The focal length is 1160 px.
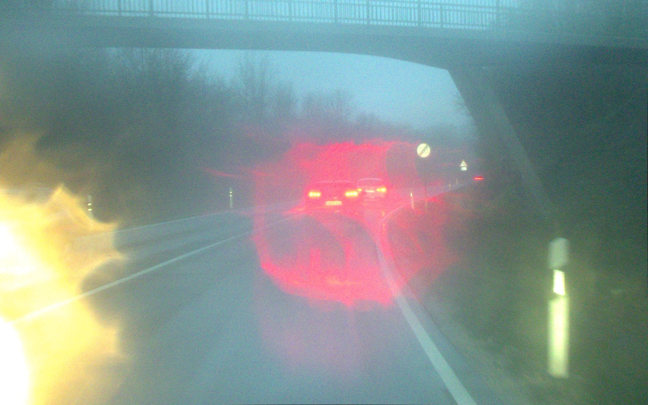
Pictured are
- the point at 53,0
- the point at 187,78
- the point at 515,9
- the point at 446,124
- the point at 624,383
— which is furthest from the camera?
the point at 187,78

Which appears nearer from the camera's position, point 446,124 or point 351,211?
point 351,211

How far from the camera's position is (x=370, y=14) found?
3047 cm

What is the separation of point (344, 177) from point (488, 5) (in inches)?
253

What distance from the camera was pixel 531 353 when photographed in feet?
34.5

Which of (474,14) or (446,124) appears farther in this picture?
(446,124)

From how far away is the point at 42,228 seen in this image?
16248 mm

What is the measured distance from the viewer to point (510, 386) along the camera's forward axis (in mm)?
8871

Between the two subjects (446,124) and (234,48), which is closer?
(234,48)

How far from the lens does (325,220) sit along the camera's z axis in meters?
34.2

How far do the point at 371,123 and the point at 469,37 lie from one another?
16017 mm

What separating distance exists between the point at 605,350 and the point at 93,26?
797 inches

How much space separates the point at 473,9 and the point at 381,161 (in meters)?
16.3

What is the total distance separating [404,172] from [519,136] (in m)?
14.0

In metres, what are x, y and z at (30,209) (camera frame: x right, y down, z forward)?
(-4.12, 0.16, 16.36)

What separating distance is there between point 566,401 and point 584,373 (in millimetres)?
960

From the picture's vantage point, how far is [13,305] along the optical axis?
15998mm

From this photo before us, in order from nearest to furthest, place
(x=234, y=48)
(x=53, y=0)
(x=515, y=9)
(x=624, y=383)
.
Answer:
(x=624, y=383) → (x=53, y=0) → (x=234, y=48) → (x=515, y=9)

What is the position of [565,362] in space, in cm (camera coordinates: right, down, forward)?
(187, 125, 889)

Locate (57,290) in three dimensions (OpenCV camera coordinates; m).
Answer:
(-3.71, 1.28, 16.24)

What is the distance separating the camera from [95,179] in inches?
1344

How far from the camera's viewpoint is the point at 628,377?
29.1 ft

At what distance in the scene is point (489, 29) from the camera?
31841mm
